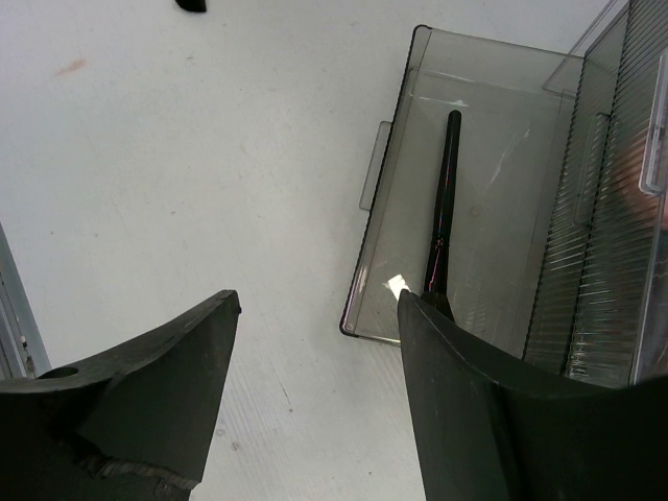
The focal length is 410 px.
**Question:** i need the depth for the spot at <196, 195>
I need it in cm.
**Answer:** approx. 34.1 cm

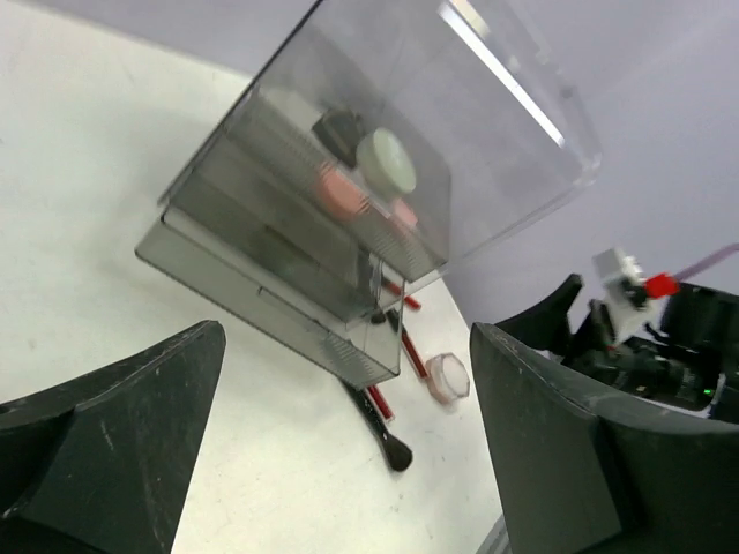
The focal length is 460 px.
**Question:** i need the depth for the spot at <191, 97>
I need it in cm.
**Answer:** approx. 54.6 cm

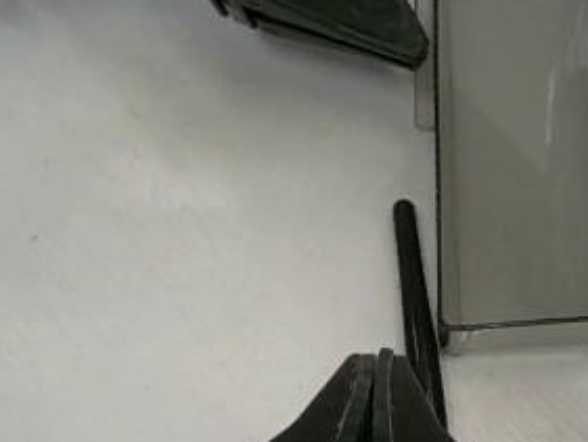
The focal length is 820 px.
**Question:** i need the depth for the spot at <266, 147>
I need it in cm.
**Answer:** approx. 41.1 cm

